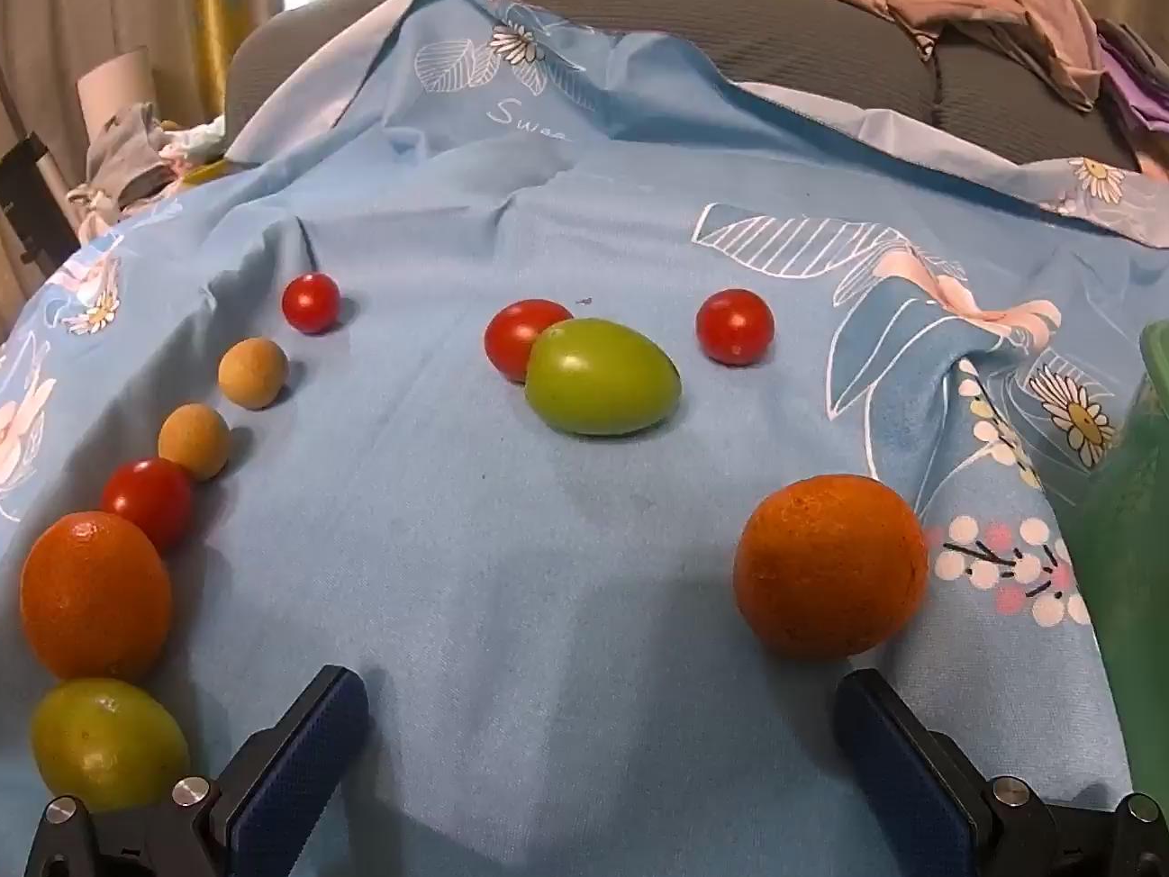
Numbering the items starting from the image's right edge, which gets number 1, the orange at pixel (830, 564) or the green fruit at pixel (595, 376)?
the orange
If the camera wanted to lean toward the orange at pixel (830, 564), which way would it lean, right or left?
right
